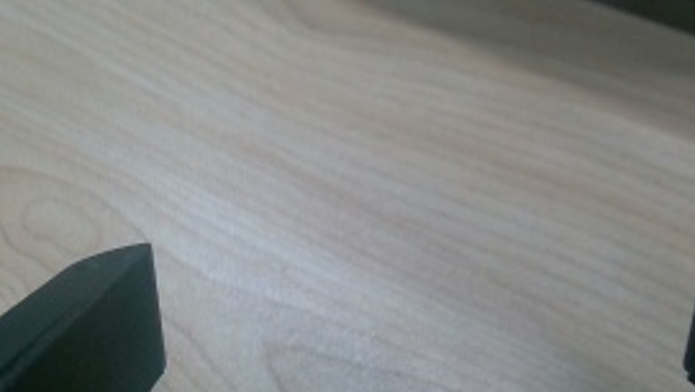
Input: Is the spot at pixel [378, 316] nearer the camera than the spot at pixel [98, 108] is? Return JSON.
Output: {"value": true}
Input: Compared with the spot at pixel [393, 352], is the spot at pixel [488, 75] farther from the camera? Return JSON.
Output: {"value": true}
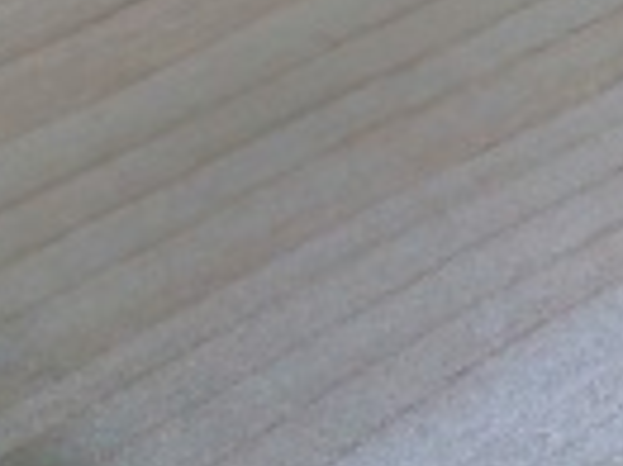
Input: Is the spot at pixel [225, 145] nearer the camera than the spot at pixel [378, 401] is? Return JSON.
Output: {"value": false}
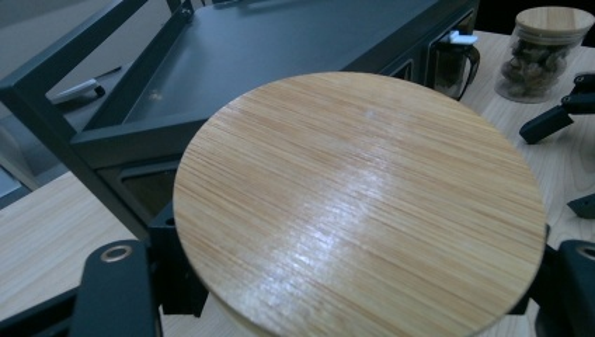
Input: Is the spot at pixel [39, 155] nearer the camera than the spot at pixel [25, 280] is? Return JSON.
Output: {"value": false}
